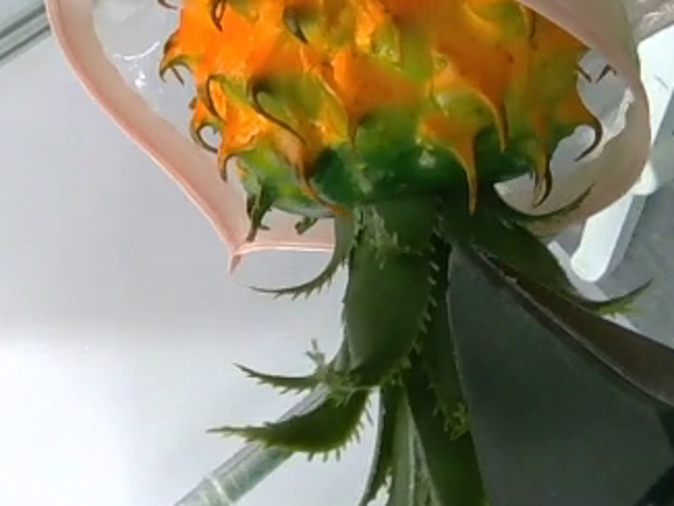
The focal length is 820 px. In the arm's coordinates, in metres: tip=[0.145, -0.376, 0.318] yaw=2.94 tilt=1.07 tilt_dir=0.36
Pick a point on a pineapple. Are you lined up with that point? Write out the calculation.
Pineapple: pixel (384, 30)
Where the gripper would land, going straight down: (365, 162)
Gap right in the picture ≈ -0.018 m, after correcting for the viewing angle (in raw pixels, the point is right of the landing spot)
Gap up in the picture ≈ 0.009 m
Picture right, in the arm's axes = (cos(yaw), sin(yaw)) = (cos(2.94), sin(2.94)) = (-0.980, 0.200)
Picture up, in the arm's axes = (-sin(yaw), cos(yaw)) = (-0.200, -0.980)
Move = gap right · picture right + gap up · picture up = -0.018 · (-0.980, 0.200) + 0.009 · (-0.200, -0.980) = (0.016, -0.012) m
New position = tip + move = (0.145, -0.376) + (0.016, -0.012) = (0.161, -0.388) m
Distance to move = √(0.016² + (-0.012)²) = 0.02000 m
Lined up (within 0.02 m)? 0.02000 ≥ 0.02, so no
